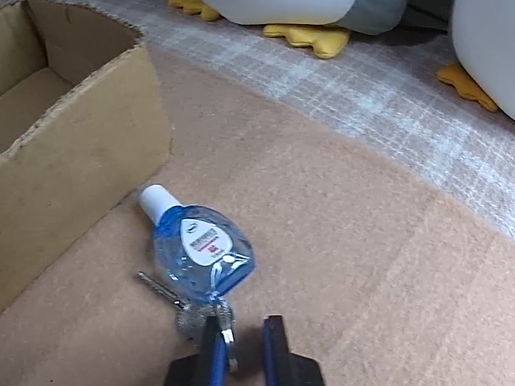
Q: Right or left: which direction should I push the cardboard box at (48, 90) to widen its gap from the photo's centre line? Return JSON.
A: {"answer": "left"}
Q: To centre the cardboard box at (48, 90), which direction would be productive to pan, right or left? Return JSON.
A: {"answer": "left"}
